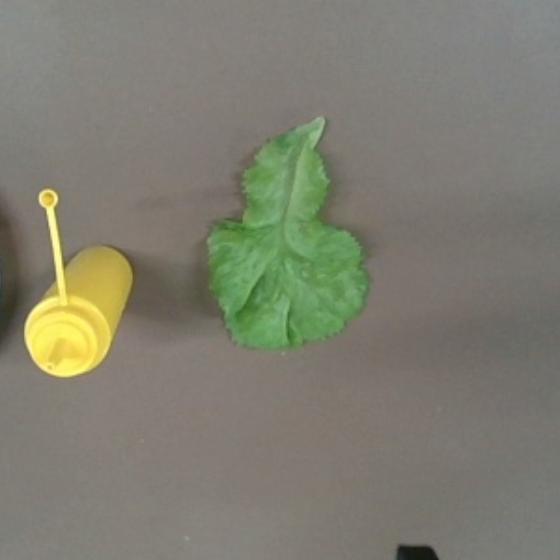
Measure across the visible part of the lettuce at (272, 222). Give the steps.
Actual span ≈ 14.3 cm
Edges: (253, 158), (309, 342)
Span in the image = sqrt((309 - 253)^2 + (342 - 158)^2) = 192 px
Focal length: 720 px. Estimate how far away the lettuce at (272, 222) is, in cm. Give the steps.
Depth = focal length * actual span / span in the image = 720 * 14.3 / 192 = 53.6 cm
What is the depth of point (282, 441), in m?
0.58
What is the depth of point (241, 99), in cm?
50.3
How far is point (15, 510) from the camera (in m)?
0.59
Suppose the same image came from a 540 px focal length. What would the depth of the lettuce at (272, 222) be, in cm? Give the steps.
Depth = focal length * actual span / span in the image = 540 * 14.3 / 192 = 40.2 cm
